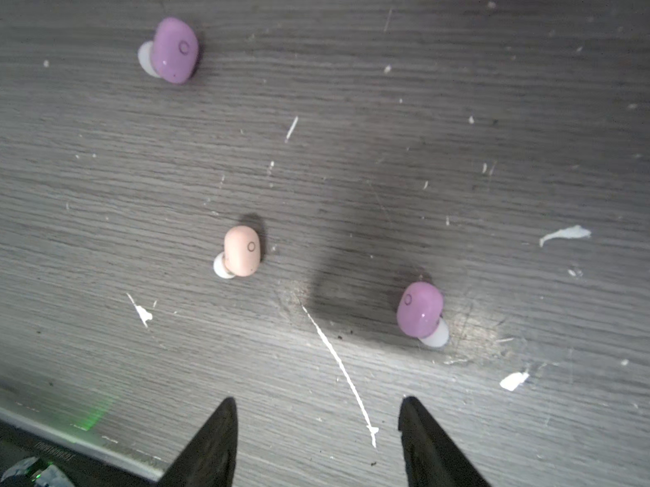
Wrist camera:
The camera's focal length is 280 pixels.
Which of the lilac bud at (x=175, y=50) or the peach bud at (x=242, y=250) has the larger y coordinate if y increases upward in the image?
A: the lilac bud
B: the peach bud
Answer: A: the lilac bud
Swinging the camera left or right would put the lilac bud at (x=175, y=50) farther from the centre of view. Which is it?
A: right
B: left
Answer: A: right
